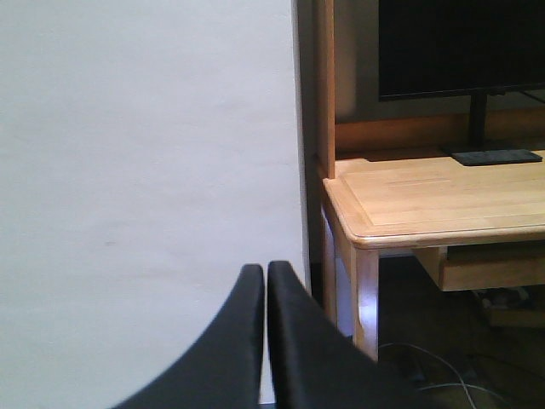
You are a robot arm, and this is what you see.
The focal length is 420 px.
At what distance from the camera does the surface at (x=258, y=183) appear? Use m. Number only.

0.936

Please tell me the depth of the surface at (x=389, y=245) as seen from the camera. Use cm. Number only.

66.2

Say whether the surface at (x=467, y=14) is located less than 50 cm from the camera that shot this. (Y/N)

N

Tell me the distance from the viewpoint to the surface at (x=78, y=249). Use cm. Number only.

97.9

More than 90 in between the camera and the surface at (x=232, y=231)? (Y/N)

N

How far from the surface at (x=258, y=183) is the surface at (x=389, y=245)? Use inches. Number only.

14.1

